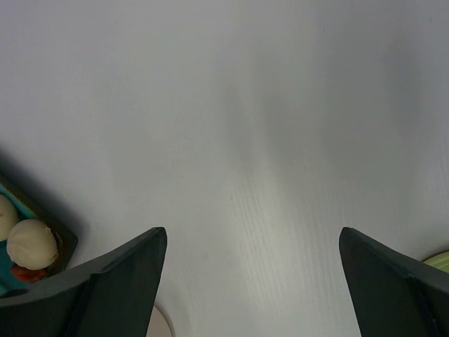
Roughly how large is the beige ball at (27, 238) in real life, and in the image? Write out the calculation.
True size ≈ 5.6 cm
Edges: (19, 222), (42, 268)
Apparent size = sqrt((42 - 19)^2 + (268 - 222)^2) = 51 px
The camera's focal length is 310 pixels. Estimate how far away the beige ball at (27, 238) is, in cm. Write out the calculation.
Depth = focal length * true size / apparent size = 310 * 5.6 / 51 = 34.0 cm
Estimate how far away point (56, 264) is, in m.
0.35
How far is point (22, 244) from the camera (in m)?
0.33
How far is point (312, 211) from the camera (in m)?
0.27
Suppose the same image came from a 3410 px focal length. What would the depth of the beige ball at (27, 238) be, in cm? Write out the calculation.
Depth = focal length * true size / apparent size = 3410 * 5.6 / 51 = 374.4 cm
